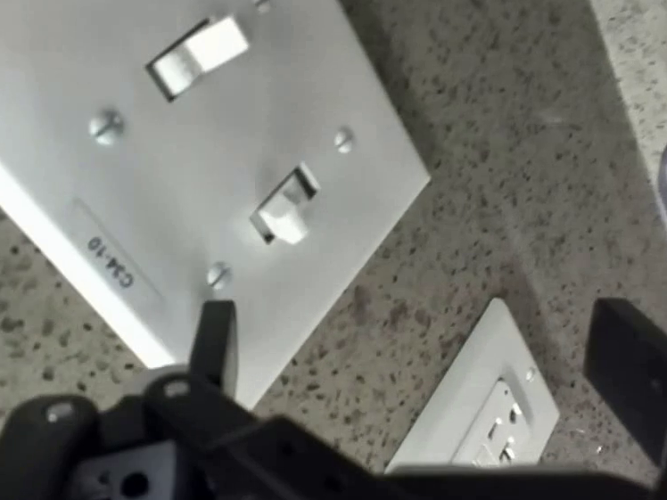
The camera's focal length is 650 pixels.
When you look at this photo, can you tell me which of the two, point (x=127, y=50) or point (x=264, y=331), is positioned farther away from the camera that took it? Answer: point (x=264, y=331)
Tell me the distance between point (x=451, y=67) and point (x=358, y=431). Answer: roughly 13.2 cm
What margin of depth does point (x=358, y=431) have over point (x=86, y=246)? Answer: roughly 6.6 cm
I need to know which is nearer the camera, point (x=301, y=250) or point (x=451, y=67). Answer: point (x=301, y=250)
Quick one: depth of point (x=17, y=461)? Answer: roughly 9.2 cm
